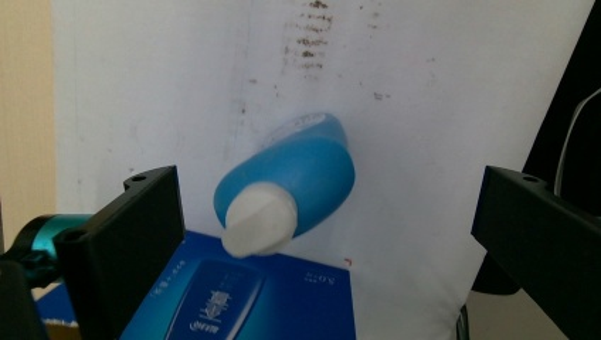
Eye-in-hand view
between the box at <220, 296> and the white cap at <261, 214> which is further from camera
The box
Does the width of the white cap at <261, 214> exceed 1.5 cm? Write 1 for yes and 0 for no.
1
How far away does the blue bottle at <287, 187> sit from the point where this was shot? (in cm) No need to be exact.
15 cm
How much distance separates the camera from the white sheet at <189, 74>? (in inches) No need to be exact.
12 in
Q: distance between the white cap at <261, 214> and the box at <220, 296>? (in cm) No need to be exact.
17 cm
